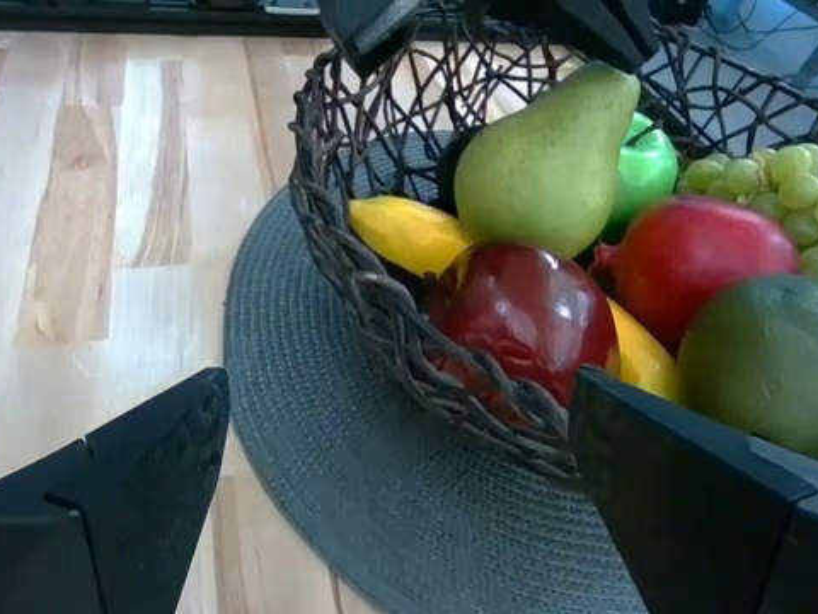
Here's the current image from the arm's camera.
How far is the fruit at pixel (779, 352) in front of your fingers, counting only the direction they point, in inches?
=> 3.0 in forward.
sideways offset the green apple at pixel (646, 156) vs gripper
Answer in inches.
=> It's 5.8 in right.
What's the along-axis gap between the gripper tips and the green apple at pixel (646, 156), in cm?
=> About 21.7 cm.
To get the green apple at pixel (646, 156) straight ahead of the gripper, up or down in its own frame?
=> It's up in the gripper's frame.
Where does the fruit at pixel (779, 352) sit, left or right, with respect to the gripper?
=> Right, no doubt.
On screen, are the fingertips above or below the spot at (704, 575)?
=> The fingertips appear above the spot at (704, 575) in the 2D image.
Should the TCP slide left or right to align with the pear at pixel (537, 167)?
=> Right, I think.
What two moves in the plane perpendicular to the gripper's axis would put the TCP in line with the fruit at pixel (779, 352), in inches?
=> It's 5.3 in right and 1.0 in down in the gripper's frame.
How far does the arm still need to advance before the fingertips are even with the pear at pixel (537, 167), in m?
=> Still 0.167 m.
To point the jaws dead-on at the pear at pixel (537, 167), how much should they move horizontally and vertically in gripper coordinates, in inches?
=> The in-plane displacement from the gripper axis to the pear at pixel (537, 167) amounts to 2.8 in right and 0.9 in up.
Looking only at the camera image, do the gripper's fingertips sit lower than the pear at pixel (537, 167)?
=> Yes.
